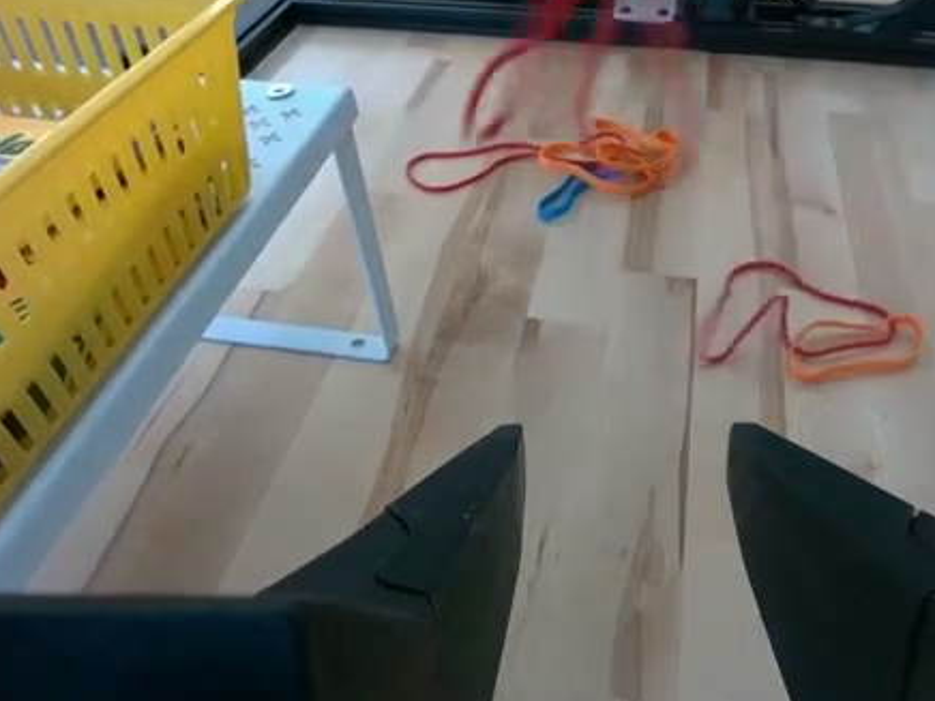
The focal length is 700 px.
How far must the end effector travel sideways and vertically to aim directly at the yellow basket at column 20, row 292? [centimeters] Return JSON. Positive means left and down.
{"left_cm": 11.1, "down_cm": -1.8}
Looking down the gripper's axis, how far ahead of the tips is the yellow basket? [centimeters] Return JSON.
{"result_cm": 2.4}
